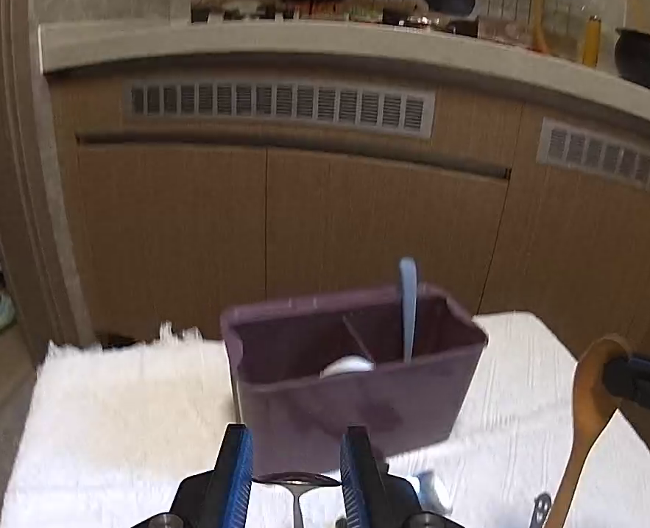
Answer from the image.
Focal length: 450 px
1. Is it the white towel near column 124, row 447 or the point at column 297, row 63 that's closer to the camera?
white towel near column 124, row 447
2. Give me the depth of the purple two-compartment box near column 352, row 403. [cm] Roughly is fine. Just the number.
30
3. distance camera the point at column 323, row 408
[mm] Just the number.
289
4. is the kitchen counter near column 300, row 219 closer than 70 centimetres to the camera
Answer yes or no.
No
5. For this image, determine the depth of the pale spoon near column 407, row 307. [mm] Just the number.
367
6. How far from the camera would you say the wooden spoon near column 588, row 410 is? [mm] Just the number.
193
